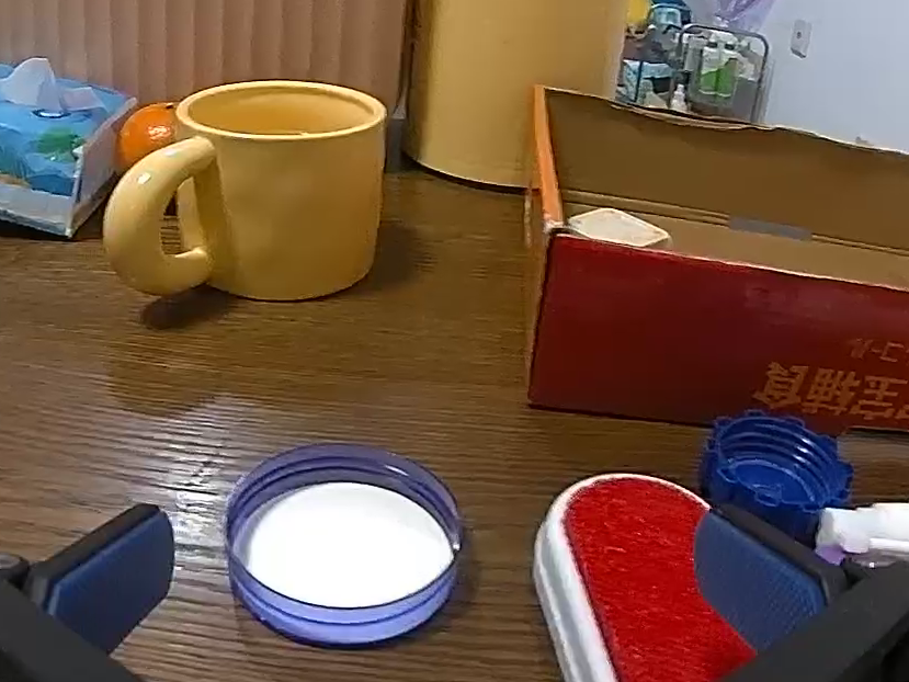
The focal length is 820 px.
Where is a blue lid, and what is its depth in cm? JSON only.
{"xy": [344, 541], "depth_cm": 23.3}
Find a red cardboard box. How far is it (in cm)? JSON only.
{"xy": [832, 284], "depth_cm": 26.5}
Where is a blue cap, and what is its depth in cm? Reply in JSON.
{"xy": [777, 452], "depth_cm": 27.4}
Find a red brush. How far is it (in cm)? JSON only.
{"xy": [637, 635], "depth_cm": 17.9}
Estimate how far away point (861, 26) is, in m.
1.491
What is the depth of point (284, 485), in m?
0.248
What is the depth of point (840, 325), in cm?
27.3
